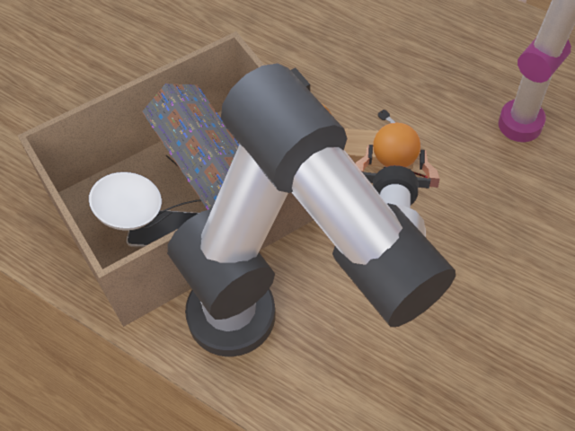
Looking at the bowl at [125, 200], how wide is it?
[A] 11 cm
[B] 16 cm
A

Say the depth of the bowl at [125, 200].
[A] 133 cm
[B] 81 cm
A

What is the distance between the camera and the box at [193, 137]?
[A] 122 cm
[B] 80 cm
A

